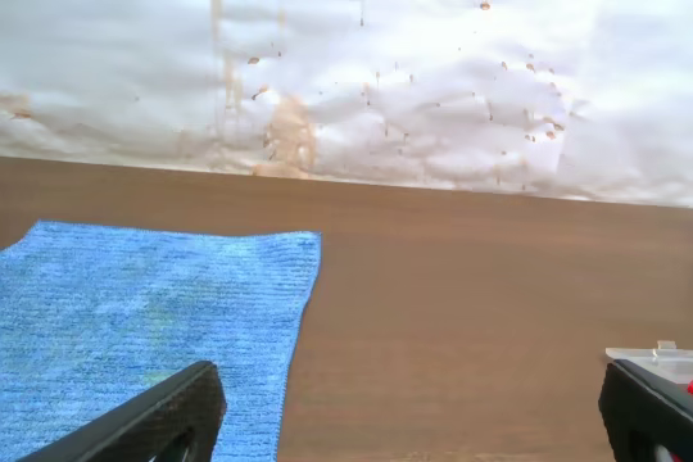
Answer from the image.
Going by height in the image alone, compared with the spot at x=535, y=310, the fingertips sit lower.
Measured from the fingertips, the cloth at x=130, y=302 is 13.4 in away.
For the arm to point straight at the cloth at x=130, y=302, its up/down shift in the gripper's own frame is 5.2 in down.
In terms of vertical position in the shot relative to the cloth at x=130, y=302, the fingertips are further down.
